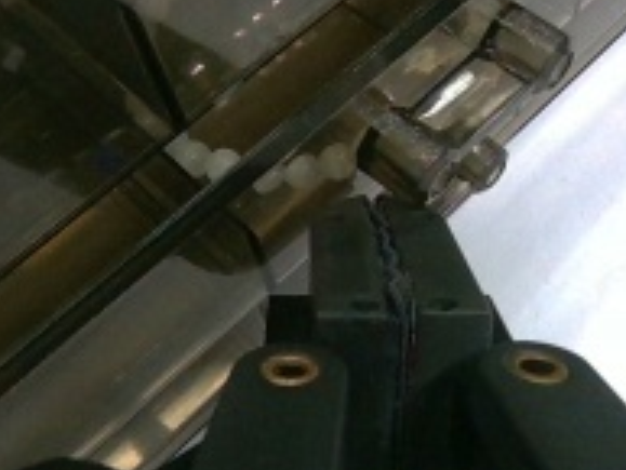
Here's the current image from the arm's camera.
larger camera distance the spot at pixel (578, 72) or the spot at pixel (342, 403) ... The spot at pixel (578, 72)
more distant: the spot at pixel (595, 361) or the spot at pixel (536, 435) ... The spot at pixel (595, 361)
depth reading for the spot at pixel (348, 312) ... 0.07 meters
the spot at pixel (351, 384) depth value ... 0.08 meters
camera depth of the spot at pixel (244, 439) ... 0.06 meters
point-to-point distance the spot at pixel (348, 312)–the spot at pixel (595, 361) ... 0.08 meters
